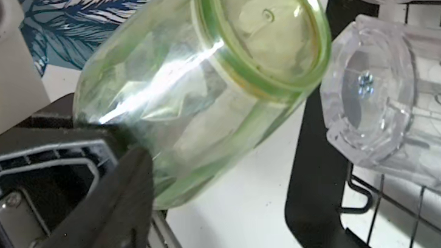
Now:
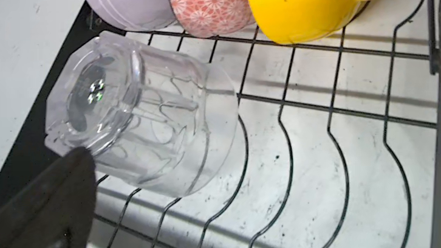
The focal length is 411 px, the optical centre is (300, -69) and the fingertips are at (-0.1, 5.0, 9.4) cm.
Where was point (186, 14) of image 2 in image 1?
out of view
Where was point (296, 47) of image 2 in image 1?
out of view
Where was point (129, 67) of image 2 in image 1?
[396, 59]
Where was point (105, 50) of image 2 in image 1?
[365, 37]
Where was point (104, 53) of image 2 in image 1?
[365, 40]
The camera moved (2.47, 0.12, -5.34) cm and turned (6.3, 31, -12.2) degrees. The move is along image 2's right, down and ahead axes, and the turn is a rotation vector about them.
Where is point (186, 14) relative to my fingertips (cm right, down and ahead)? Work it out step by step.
In image 1: out of view, so can't triangulate
Depth ≈ 26.6 cm
Right of the camera ≈ -7.4 cm
Down from the camera ≈ 5.1 cm
From the fingertips = (right, down, depth) - fingertips = (-7.4, 5.1, 26.6) - (-0.1, 5.0, 9.4) = (-7.3, 0.1, 17.2) cm
If I closed now, would that point be between the fingertips? no
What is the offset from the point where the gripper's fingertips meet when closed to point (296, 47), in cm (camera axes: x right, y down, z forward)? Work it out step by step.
In image 1: out of view, so can't triangulate
Depth ≈ 30.8 cm
Right of the camera ≈ -0.3 cm
Down from the camera ≈ 8.2 cm
From the fingertips = (right, down, depth) - fingertips = (-0.3, 8.2, 30.8) - (-0.1, 5.0, 9.4) = (-0.2, 3.2, 21.4) cm
If I closed now, would that point be between the fingertips? no
